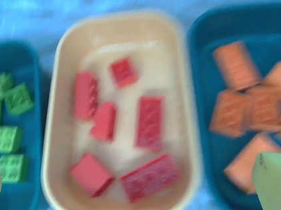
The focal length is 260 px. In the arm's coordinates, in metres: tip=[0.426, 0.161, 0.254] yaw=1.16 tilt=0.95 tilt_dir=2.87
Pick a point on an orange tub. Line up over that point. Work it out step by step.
Orange tub: at (186, 129)
Going straight down, the gripper lands at: (165, 193)
Gap right in the picture ≈ 0.030 m
Gap up in the picture ≈ 0.060 m
Picture right, in the arm's axes = (cos(yaw), sin(yaw)) = (cos(1.16), sin(1.16)) = (0.399, 0.917)
Picture up, in the arm's axes = (-sin(yaw), cos(yaw)) = (-0.917, 0.399)
Move = gap right × picture right + gap up × picture up = 0.030 × (0.399, 0.917) + 0.060 × (-0.917, 0.399) = (-0.043, 0.051) m
Target = tip + move = (0.426, 0.161) + (-0.043, 0.051) = (0.383, 0.212) m
Distance to move = √((-0.043)² + 0.051²) = 0.067 m
Lined up before moving (within 0.02 m)? 0.067 ≥ 0.02, so no
